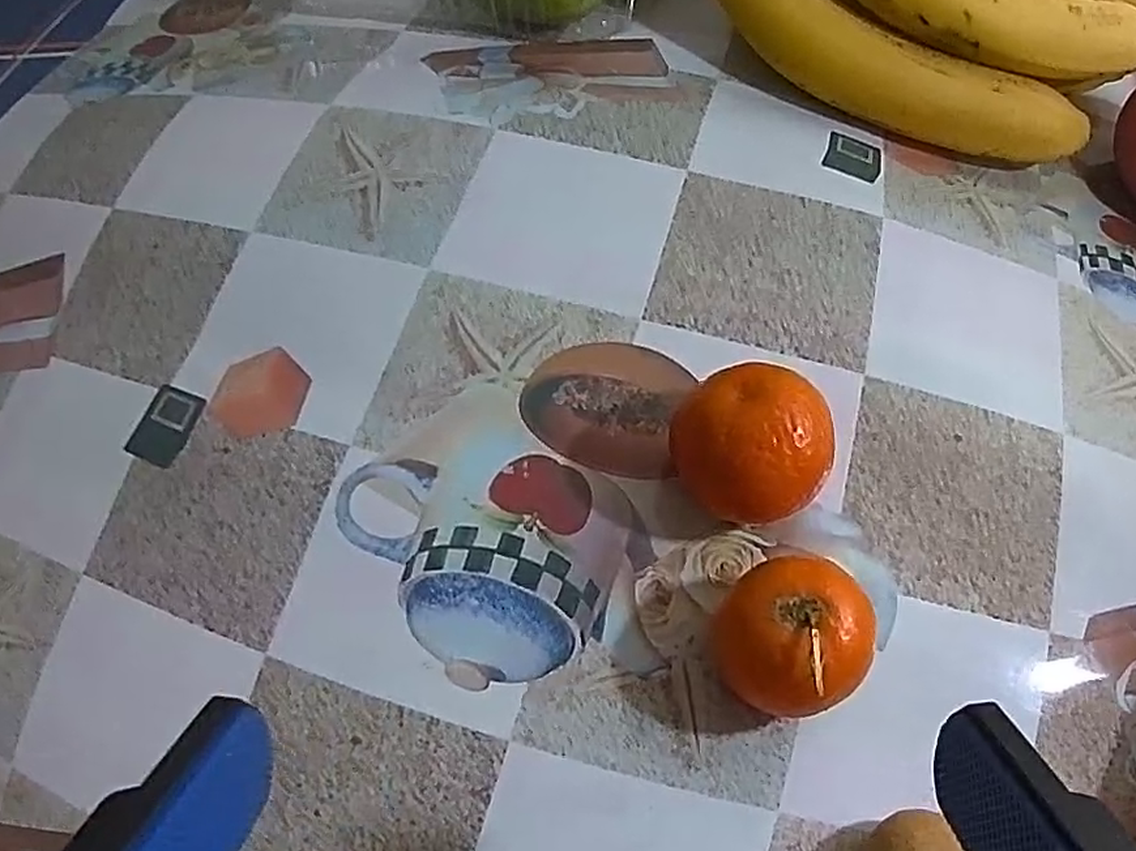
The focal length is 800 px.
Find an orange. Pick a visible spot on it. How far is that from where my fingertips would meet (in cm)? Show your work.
Where the fingertips would meet: pixel (594, 677), depth ≈ 13.1 cm
Orange: pixel (752, 441), depth ≈ 18.2 cm
Forward = object depth − fingertip depth = 18.2 − 13.1 = 5.1 cm
Right of the fingertips ≈ 3.6 cm
Down from the fingertips ≈ -4.1 cm
Total distance = √(forward² + right² + down²) = √(5.1² + 3.6² + (-4.1)²) = 7.5 cm
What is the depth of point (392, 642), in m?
0.194
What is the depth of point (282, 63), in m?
0.285
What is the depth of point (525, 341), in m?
0.229
